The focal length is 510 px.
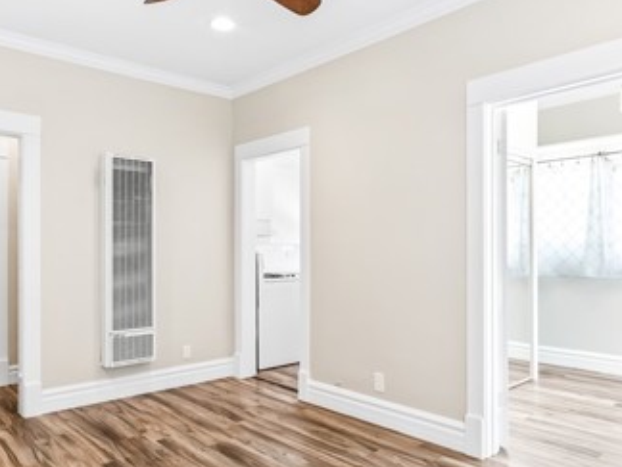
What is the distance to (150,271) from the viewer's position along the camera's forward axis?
13.9 feet

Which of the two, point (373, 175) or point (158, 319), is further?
point (158, 319)

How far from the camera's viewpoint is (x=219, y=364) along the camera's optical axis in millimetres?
4658

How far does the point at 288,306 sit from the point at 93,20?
2945mm

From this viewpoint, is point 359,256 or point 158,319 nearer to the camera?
point 359,256

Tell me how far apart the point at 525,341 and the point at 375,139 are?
3.11 meters

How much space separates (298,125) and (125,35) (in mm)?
1359

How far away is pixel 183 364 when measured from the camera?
4.44m

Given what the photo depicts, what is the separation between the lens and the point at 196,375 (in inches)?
177

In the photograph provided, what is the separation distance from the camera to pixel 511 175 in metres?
4.94

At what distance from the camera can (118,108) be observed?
4.23 m

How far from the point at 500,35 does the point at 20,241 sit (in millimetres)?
3406

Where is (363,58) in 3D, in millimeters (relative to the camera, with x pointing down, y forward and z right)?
(-1174, 3636, 364)

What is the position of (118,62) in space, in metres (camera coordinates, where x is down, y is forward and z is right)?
(-1.32, 4.20, -1.51)

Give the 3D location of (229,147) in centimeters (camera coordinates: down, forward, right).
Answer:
(-77, 486, -75)

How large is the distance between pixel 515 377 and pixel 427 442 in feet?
6.52

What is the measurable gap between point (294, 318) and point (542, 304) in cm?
262

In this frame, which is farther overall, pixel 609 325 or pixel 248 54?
pixel 609 325

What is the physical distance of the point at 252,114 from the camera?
4640 millimetres

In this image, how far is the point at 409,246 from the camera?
3.28m

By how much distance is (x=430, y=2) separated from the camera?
3.18 m

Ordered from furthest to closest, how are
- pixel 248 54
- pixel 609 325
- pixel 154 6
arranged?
pixel 609 325 → pixel 248 54 → pixel 154 6

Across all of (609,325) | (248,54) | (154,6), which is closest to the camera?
(154,6)
